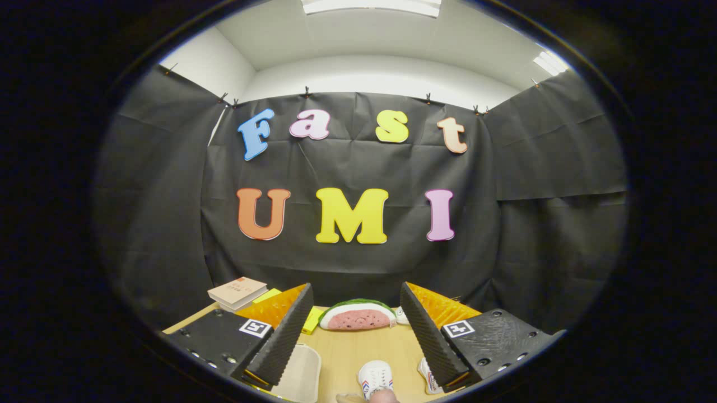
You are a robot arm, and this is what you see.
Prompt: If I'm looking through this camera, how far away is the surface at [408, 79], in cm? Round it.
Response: Approximately 107cm

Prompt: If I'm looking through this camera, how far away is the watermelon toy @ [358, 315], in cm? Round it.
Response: Approximately 55cm

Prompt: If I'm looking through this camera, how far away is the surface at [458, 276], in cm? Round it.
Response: Approximately 88cm

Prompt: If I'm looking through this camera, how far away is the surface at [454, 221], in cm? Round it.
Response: Approximately 91cm

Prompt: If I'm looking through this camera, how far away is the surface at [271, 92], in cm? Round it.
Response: Approximately 100cm

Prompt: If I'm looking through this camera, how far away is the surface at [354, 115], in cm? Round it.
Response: Approximately 98cm

